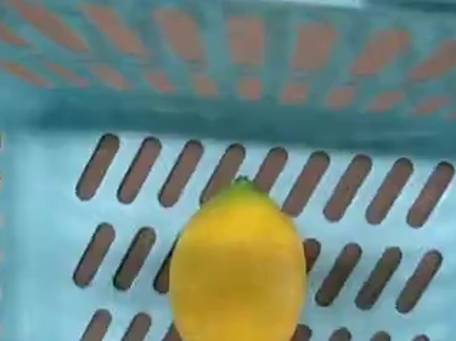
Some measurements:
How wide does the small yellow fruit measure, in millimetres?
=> ~72mm
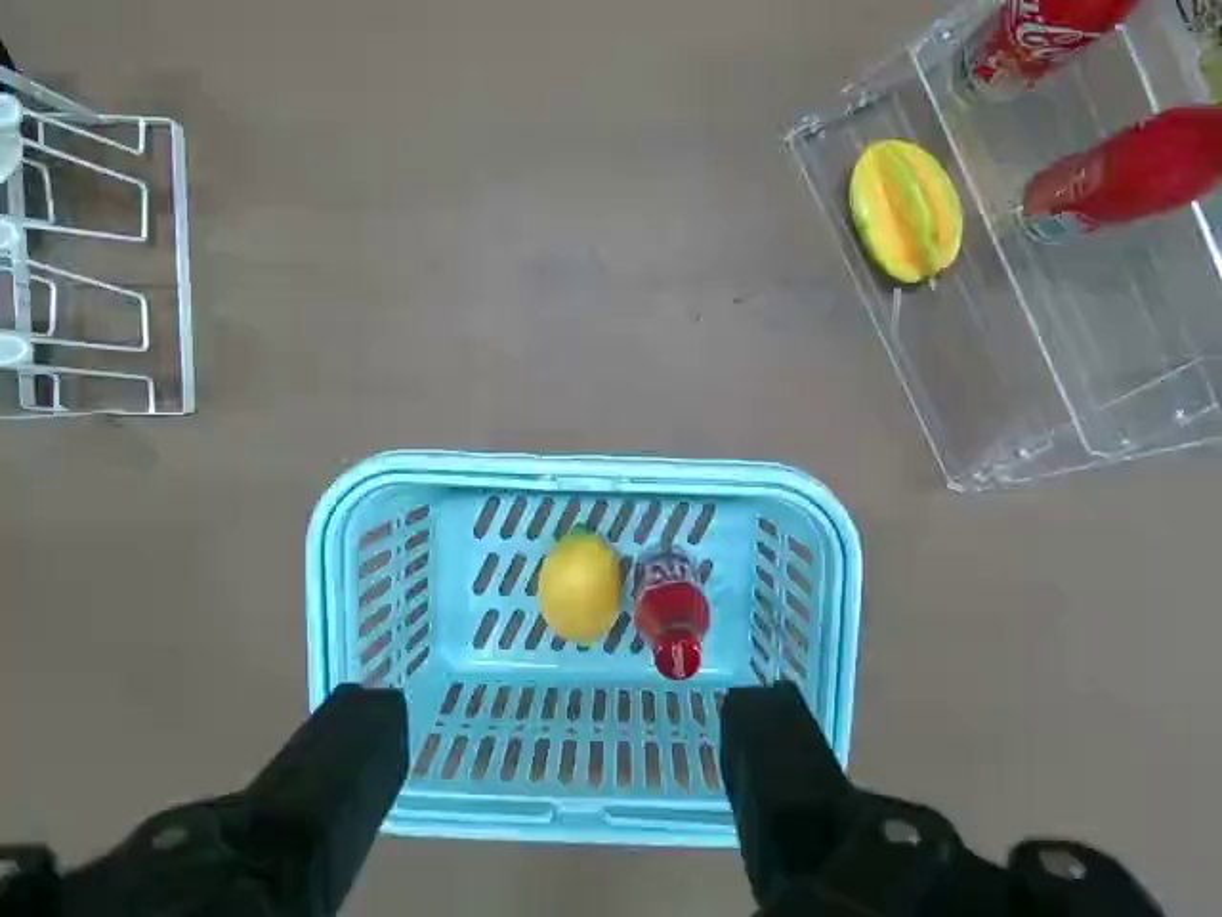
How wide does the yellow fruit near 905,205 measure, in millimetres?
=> ~72mm
